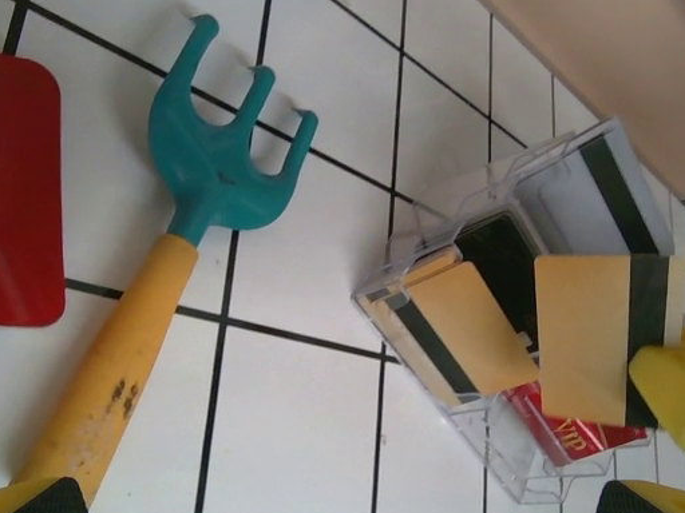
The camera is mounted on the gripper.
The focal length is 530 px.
Question: Is the yellow wooden handle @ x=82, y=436 to the right of the red credit card or to the left of it, in the image? Format: JSON
Answer: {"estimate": "left"}

Question: Advancing 1.6 in: do the gripper fingertips stop short of the yellow wooden handle? Format: JSON
Answer: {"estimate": true}

Question: In camera depth, does carrying the yellow wooden handle to the red credit card take it farther from the lens or closer to the lens? Format: JSON
Answer: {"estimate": "farther"}

